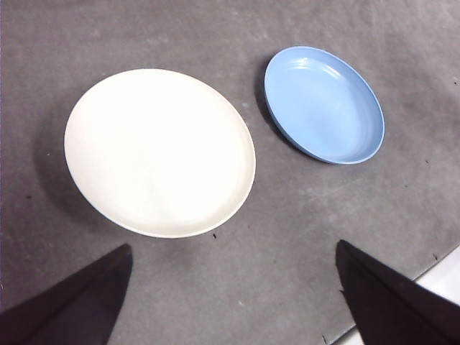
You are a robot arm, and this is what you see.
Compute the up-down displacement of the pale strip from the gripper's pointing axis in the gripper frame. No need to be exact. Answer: Looks like 8 inches down.
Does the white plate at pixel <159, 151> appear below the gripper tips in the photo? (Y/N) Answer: N.
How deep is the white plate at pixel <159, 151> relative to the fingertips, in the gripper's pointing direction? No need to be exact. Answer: That'd be 10 inches.
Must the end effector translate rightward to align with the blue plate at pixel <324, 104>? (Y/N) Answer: Y
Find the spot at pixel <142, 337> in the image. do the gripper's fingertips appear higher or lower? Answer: In the image, the gripper's fingertips appear higher than the spot at pixel <142, 337>.
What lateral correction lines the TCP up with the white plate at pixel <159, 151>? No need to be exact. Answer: Should be 3 inches to the left.
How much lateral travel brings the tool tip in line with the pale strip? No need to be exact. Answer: 10 inches to the right or so.
